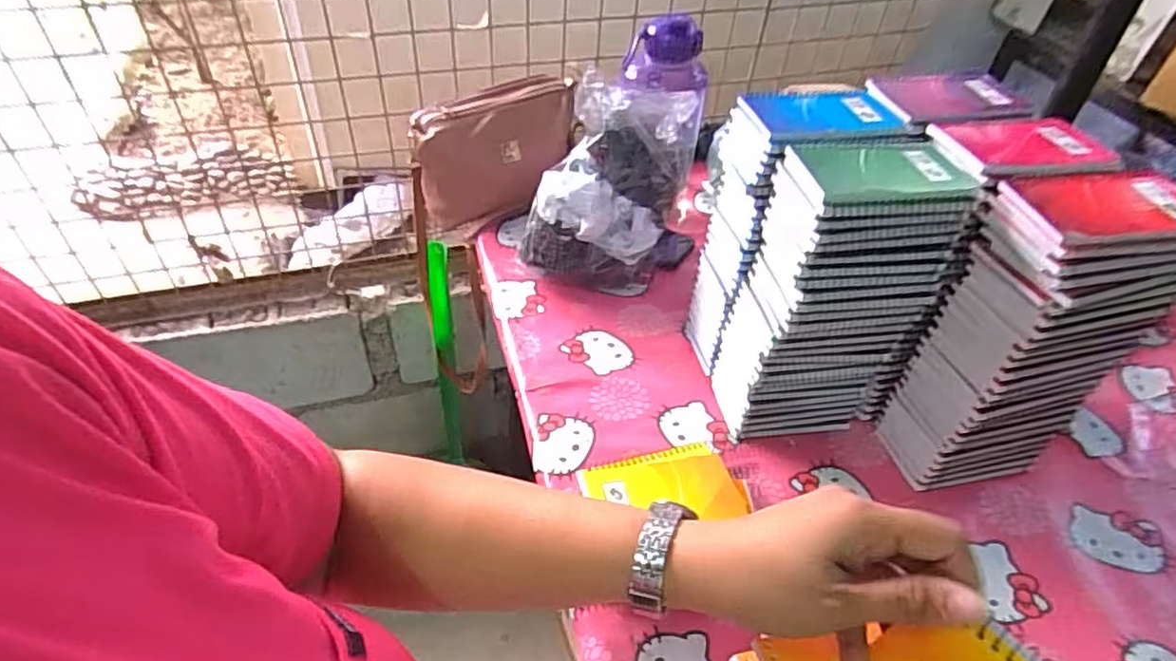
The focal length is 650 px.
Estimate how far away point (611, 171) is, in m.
0.76
